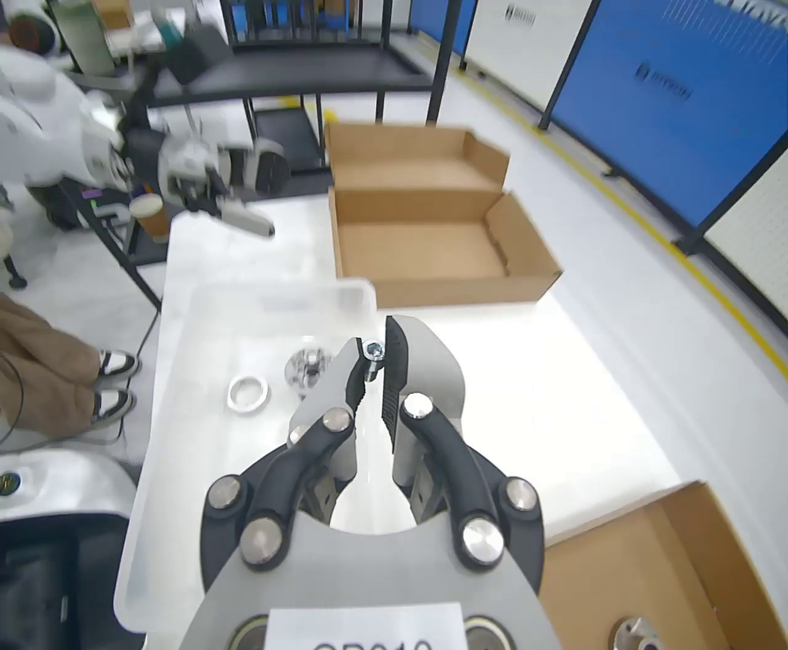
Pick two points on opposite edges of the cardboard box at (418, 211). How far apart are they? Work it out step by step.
Physical size ≈ 33.1 cm
Opposite edges: (332, 216), (521, 207)
Apparent size = √((521 − 332)² + (216 − 207)²) = 189 px
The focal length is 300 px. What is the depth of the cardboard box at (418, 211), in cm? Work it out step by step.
Distance = focal length × physical size ÷ apparent size = 300 × 33.1 ÷ 189 = 52.5 cm
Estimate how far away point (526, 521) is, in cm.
6.3
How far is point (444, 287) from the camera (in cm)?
42.2
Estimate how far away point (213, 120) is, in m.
1.803
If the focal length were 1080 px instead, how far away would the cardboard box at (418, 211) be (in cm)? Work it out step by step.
Distance = focal length × physical size ÷ apparent size = 1080 × 33.1 ÷ 189 = 189.1 cm
